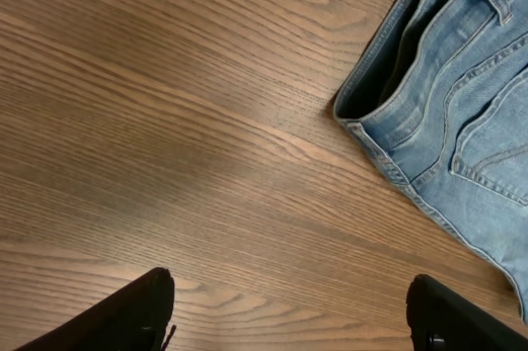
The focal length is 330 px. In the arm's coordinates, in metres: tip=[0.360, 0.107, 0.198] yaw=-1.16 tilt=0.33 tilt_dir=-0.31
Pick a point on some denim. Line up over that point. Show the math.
Denim: at (475, 102)
Where the gripper would land: (240, 159)
Gap right in the image ≈ 0.236 m
Gap up in the image ≈ 0.053 m
Image right, in the arm's axes = (cos(yaw), sin(yaw)) = (cos(-1.16), sin(-1.16)) = (0.399, -0.917)
Image up, in the arm's axes = (-sin(yaw), cos(yaw)) = (0.917, 0.399)
Move = gap right × image right + gap up × image up = 0.236 × (0.399, -0.917) + 0.053 × (0.917, 0.399) = (0.143, -0.195) m
New position = tip + move = (0.360, 0.107) + (0.143, -0.195) = (0.503, -0.088) m
Length of the move = √(0.143² + (-0.195)²) = 0.242 m
Already lined up (within 0.02 m)? 0.242 ≥ 0.02, so no
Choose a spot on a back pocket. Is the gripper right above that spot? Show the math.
Back pocket: at (513, 157)
Where the gripper would land: (240, 159)
Gap right in the image ≈ 0.294 m
Gap up in the image ≈ -0.005 m
Image right, in the arm's axes = (cos(yaw), sin(yaw)) = (cos(-1.16), sin(-1.16)) = (0.399, -0.917)
Image up, in the arm's axes = (-sin(yaw), cos(yaw)) = (0.917, 0.399)
Move = gap right × image right + gap up × image up = 0.294 × (0.399, -0.917) + (-0.005) × (0.917, 0.399) = (0.113, -0.272) m
New position = tip + move = (0.360, 0.107) + (0.113, -0.272) = (0.473, -0.165) m
Length of the move = √(0.113² + (-0.272)²) = 0.295 m
Lined up (within 0.02 m)? 0.295 ≥ 0.02, so no
